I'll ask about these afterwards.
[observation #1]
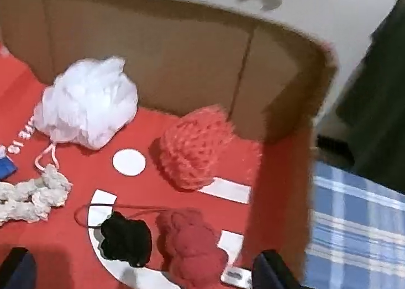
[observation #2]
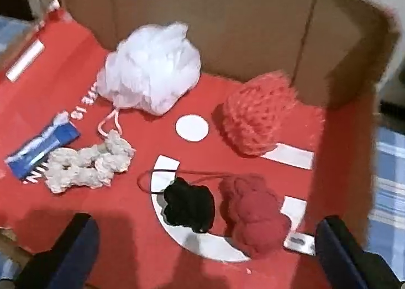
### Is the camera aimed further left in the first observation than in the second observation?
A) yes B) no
B)

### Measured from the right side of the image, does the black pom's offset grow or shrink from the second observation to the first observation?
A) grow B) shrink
A)

